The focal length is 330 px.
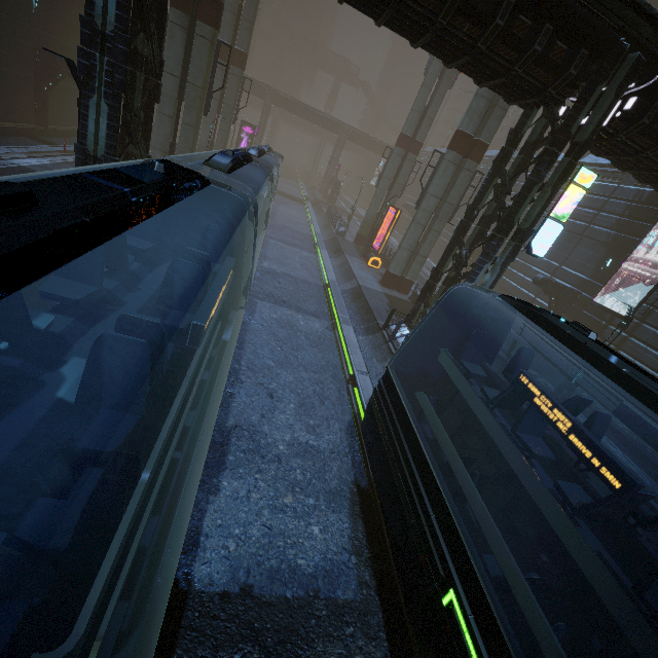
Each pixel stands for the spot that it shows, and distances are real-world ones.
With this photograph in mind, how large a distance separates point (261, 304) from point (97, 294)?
37.7 feet

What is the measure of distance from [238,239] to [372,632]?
8.32 m

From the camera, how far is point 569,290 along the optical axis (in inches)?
881

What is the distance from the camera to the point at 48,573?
1.75 meters

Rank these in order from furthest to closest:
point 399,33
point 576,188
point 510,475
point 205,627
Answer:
1. point 576,188
2. point 399,33
3. point 510,475
4. point 205,627

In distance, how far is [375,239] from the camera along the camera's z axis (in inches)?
1101

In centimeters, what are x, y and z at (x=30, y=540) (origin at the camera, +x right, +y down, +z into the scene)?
(-175, 123, 192)

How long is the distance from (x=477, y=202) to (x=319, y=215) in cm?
3232

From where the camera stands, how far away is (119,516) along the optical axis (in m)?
3.62

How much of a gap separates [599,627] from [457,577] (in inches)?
103

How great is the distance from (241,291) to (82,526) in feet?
17.3

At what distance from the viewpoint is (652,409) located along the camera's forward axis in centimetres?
402

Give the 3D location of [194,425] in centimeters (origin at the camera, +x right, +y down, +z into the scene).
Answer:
(-196, 140, 480)

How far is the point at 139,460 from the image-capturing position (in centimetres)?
393

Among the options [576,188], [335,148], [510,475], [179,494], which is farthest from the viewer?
[335,148]

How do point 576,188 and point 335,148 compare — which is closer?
point 576,188

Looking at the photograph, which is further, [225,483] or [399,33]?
[399,33]

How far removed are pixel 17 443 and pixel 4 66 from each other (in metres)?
30.8

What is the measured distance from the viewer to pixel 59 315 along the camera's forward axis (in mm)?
4027

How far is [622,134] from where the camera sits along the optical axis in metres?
10.7

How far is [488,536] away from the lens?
466 cm

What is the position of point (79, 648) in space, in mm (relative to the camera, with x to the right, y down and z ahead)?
(-1338, 1713, 1766)

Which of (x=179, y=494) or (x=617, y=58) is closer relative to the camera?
(x=179, y=494)
